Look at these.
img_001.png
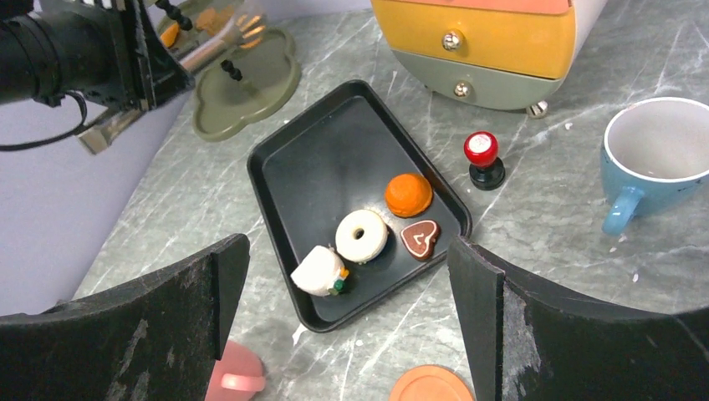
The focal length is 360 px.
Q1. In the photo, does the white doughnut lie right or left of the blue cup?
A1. left

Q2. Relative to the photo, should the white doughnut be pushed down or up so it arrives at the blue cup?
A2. up

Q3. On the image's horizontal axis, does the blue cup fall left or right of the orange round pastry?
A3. right

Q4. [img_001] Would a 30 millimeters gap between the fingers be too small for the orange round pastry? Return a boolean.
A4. true

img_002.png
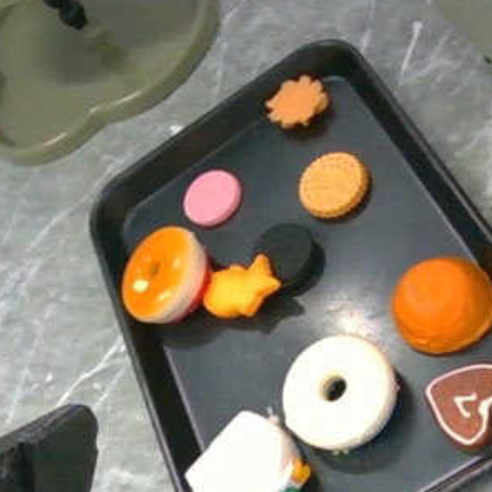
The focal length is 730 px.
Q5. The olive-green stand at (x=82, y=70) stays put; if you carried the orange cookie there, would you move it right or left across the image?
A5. left

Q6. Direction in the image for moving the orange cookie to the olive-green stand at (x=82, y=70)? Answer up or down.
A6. up

